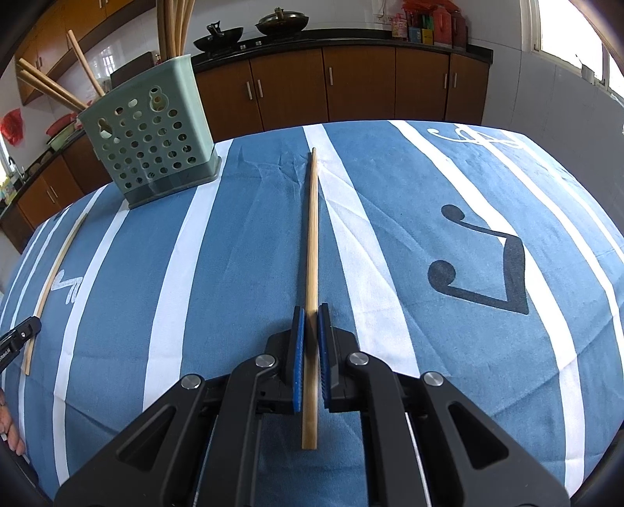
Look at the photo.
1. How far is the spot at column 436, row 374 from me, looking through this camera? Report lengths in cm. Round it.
It's 7 centimetres away.
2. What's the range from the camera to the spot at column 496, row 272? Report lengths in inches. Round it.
I'd estimate 5 inches.
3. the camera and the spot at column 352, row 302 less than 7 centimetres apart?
no
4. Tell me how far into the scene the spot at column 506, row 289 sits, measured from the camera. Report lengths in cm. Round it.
It's about 12 centimetres away.
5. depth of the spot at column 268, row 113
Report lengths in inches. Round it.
Estimated at 45 inches.
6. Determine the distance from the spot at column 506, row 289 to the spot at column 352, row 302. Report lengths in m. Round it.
That's roughly 0.11 metres.
